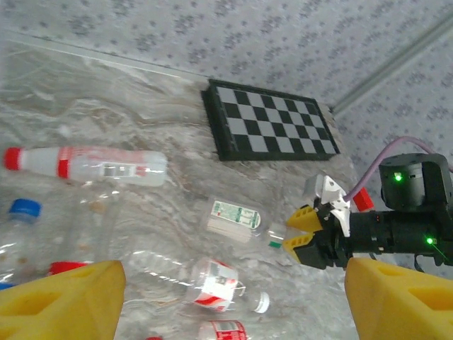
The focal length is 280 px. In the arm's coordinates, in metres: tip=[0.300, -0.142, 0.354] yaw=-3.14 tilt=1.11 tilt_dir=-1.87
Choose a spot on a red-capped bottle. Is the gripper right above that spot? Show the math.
Red-capped bottle: pixel (85, 163)
Spot straight below the gripper: (93, 329)
Error right in the image ≈ -0.067 m
Error up in the image ≈ 0.191 m
Image right, in the arm's axes = (cos(yaw), sin(yaw)) = (cos(-3.14), sin(-3.14)) = (-1.000, -0.002)
Image up, in the arm's axes = (-sin(yaw), cos(yaw)) = (0.002, -1.000)
Move = error right × image right + error up × image up = -0.067 × (-1.000, -0.002) + 0.191 × (0.002, -1.000) = (0.067, -0.191) m
Goal = tip + move = (0.300, -0.142) + (0.067, -0.191) = (0.367, -0.333) m
Distance to move = √(0.067² + (-0.191)²) = 0.202 m
Lined up (within 0.02 m)? 0.202 ≥ 0.02, so no
